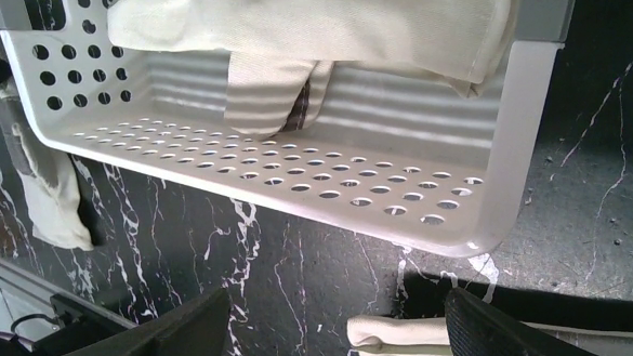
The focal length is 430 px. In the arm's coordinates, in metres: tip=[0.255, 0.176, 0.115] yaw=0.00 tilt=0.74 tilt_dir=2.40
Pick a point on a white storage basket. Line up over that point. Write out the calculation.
White storage basket: pixel (405, 162)
Going straight down, the gripper lands at: (444, 217)
Error right in the picture ≈ -0.017 m
Error up in the picture ≈ 0.030 m
Picture right, in the arm's axes = (cos(yaw), sin(yaw)) = (cos(0.00), sin(0.00)) = (1.000, 0.000)
Picture up, in the arm's axes = (-sin(yaw), cos(yaw)) = (0.000, 1.000)
Move = error right × picture right + error up × picture up = -0.017 × (1.000, 0.000) + 0.030 × (0.000, 1.000) = (-0.017, 0.030) m
Goal = tip + move = (0.255, 0.176) + (-0.017, 0.030) = (0.238, 0.206) m
Length of the move = √((-0.017)² + 0.030²) = 0.034 m
Lined up before moving (within 0.02 m)? 0.034 ≥ 0.02, so no
